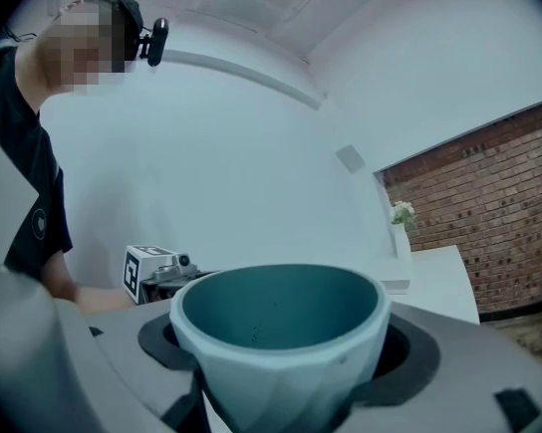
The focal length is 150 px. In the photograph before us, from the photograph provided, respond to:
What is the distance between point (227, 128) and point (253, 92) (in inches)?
15.29

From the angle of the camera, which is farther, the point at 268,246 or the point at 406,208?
the point at 406,208

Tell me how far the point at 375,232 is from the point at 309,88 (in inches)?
50.77

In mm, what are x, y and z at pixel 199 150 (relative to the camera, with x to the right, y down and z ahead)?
(-279, -253, 532)

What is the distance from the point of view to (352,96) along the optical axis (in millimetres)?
960

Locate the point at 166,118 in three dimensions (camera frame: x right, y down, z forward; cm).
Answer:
(-42.7, -39.0, 48.3)

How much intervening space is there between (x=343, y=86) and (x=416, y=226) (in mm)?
1340

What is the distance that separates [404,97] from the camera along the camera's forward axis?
647 mm

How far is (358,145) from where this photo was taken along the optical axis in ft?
3.33

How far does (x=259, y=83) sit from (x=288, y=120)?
34.3cm

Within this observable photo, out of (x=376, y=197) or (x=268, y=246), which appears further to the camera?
(x=376, y=197)

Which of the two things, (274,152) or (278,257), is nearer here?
(278,257)

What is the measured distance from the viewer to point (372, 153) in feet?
3.09

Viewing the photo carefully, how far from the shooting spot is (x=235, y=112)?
0.65 m

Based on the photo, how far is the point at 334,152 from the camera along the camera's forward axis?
39.53 inches

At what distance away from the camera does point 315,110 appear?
3.446ft

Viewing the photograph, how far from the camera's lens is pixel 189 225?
0.47 meters

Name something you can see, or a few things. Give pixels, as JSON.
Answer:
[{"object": "table", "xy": [443, 280]}, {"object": "teal cup", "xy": [284, 387]}]
